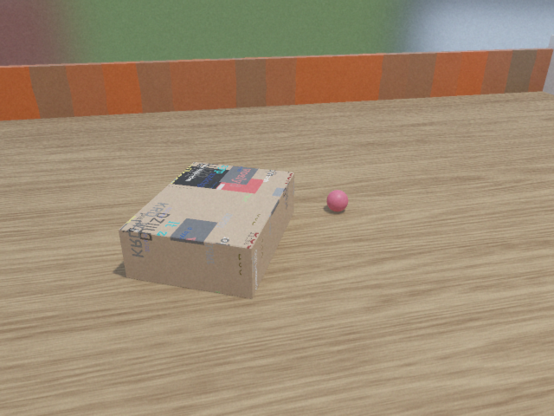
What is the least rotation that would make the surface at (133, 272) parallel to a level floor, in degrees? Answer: approx. 90°
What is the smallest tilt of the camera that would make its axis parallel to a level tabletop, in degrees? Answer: approx. 27°
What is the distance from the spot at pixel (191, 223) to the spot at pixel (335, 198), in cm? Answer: approx. 20.3 centimetres
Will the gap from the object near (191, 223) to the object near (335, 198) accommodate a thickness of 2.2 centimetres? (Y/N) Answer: Y
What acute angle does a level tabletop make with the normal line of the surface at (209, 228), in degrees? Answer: approx. 90°
